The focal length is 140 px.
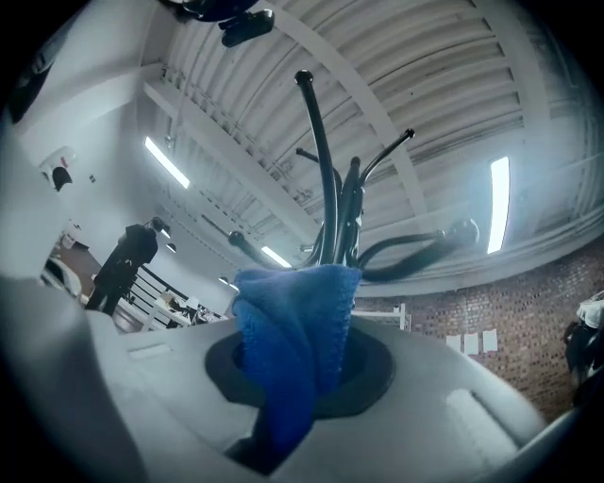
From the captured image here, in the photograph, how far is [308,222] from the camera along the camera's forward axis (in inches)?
90.81

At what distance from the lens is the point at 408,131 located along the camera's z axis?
0.23m

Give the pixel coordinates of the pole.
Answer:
(350, 212)

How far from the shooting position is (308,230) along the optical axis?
2263 mm

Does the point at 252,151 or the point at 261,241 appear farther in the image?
the point at 261,241

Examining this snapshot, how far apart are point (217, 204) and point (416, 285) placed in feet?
14.75

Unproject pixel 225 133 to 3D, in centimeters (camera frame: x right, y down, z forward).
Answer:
(-114.8, -151.4, 161.2)

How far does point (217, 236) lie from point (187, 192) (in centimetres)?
139.2

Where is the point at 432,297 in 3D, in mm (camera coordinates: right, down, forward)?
(2106, 973, 1789)

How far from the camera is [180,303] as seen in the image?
185.5 centimetres

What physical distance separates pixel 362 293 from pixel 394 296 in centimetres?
68.5

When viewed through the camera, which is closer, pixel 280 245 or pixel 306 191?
pixel 306 191

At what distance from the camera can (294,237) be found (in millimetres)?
2984

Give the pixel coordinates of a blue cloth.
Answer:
[294, 324]

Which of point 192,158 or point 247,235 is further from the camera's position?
point 247,235

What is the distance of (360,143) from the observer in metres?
1.30

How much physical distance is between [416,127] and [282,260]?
2.71 metres

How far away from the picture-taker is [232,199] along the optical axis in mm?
2714

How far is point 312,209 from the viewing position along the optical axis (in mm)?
2269
